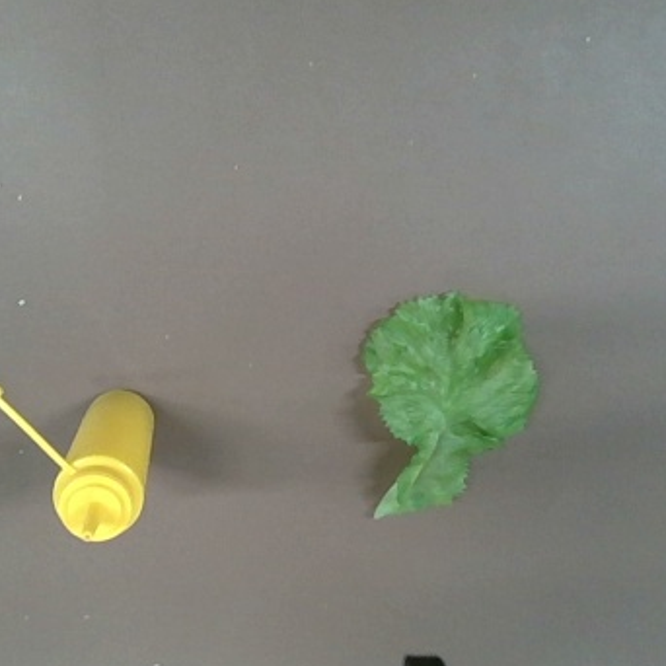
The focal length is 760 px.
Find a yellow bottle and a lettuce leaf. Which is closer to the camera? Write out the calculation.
Yellow bottle: at (102, 481), depth ≈ 38.6 cm
Lettuce leaf: at (448, 365), depth ≈ 51.1 cm
Comparison: 38.6 < 51.1
Answer: yellow bottle
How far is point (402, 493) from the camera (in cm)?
53.7
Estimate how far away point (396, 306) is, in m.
0.51
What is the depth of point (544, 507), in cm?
55.2
